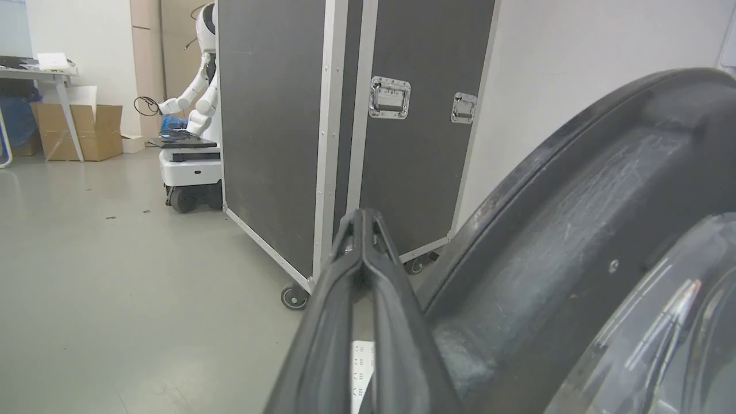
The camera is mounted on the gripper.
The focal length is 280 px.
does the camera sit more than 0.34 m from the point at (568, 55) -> yes
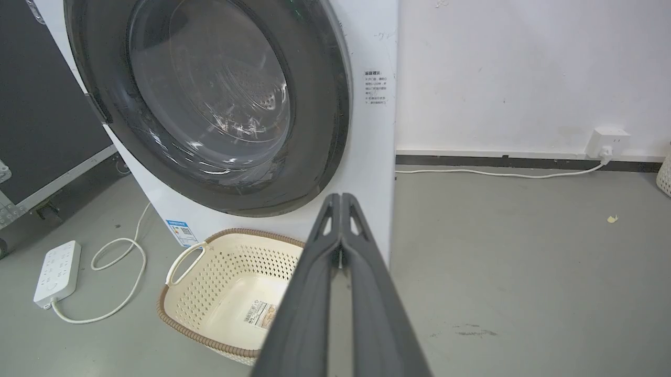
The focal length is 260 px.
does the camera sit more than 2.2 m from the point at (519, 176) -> no
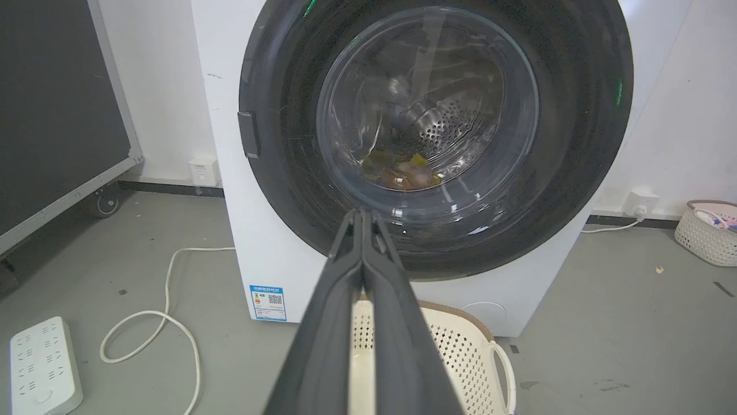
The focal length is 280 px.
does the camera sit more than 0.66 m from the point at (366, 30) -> no
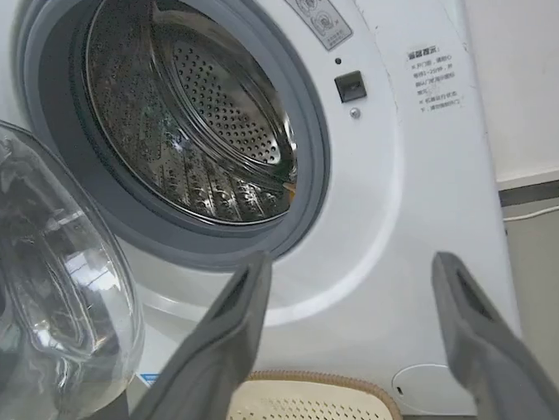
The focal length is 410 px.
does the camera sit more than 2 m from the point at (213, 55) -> no
